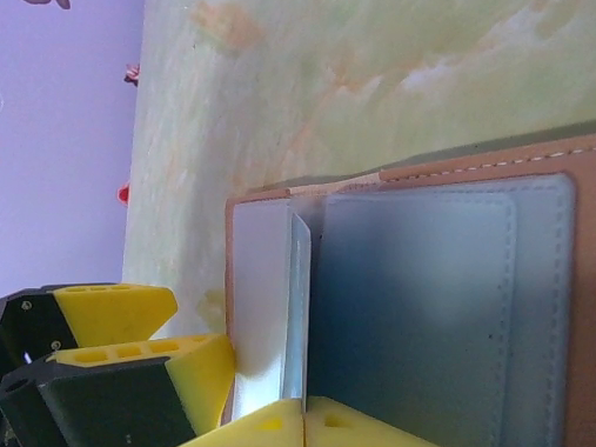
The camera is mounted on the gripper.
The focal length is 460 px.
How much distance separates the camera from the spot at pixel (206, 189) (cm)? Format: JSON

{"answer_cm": 25.4}

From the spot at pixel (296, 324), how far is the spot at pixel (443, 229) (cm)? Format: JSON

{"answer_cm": 5.8}

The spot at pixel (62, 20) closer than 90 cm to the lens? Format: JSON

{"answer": true}

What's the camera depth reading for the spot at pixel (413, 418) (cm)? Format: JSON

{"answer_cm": 9.2}

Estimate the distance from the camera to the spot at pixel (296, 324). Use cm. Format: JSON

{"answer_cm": 13.1}

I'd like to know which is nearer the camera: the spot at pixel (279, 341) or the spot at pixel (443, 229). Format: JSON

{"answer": "spot at pixel (443, 229)"}

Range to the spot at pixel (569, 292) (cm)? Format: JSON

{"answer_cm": 6.7}

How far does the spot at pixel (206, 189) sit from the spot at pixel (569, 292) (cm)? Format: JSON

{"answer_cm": 21.0}

